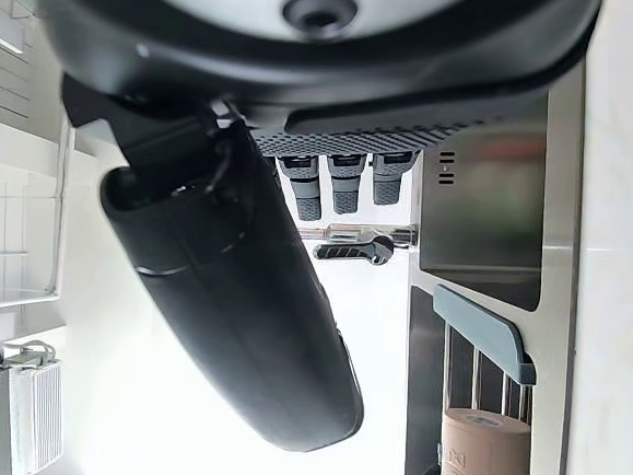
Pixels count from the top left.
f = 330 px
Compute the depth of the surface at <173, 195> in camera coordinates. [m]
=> It's 0.052 metres away.
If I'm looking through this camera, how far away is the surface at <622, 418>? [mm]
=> It's about 88 millimetres away.
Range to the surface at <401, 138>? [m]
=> Close to 0.077 metres.
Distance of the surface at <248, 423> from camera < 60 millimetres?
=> No.
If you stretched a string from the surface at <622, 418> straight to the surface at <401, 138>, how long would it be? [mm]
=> The distance is about 95 millimetres.
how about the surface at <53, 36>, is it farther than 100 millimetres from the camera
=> No.
